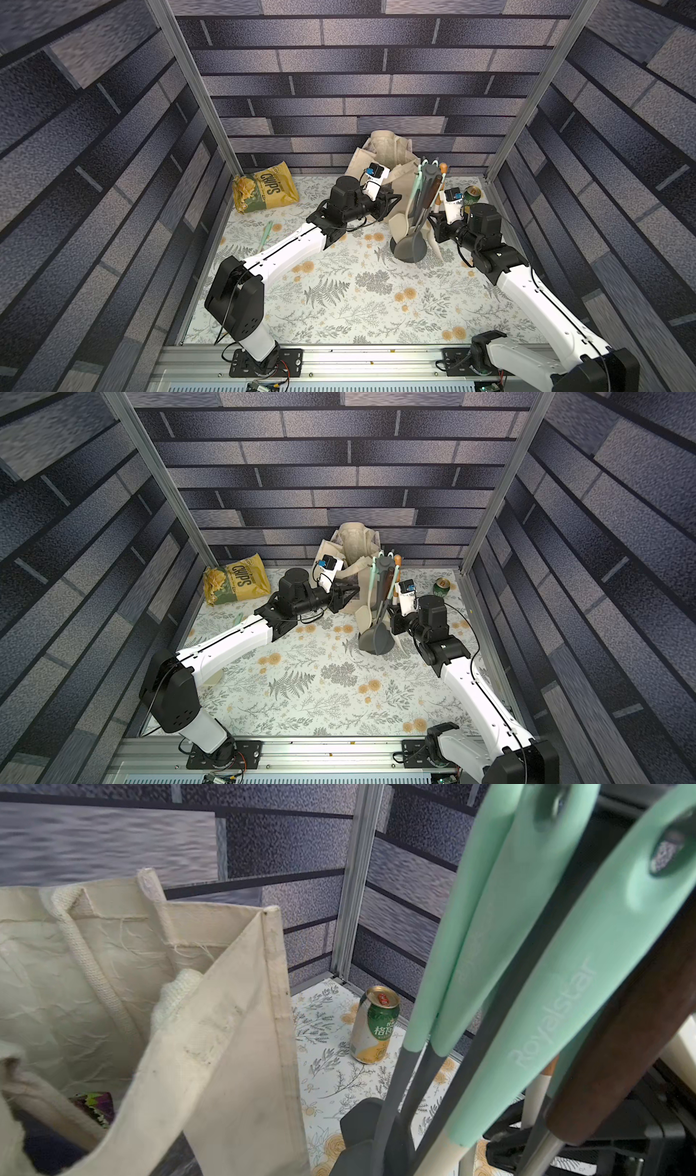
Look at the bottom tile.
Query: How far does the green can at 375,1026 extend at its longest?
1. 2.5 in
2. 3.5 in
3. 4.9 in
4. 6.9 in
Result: 3
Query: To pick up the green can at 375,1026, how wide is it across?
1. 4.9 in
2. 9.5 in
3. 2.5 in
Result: 3
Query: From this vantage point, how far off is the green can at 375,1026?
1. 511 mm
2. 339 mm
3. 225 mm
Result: 1
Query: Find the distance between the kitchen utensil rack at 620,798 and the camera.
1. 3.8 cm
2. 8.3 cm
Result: 2
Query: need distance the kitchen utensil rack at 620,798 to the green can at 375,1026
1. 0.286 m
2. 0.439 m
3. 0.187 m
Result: 2
